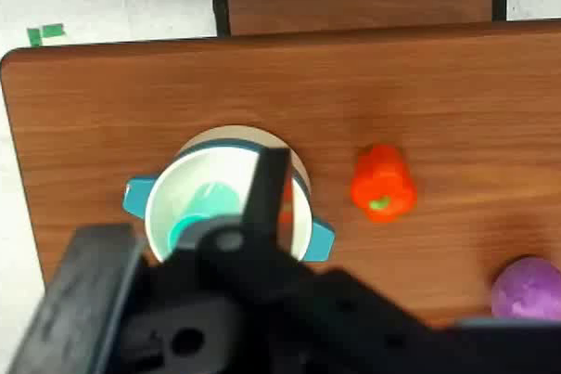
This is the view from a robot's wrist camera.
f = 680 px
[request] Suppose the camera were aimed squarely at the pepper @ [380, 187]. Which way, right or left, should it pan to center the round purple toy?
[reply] right
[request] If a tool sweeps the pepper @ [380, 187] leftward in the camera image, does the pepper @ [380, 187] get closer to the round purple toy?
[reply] no
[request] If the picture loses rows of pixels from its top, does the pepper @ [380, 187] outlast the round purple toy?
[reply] no
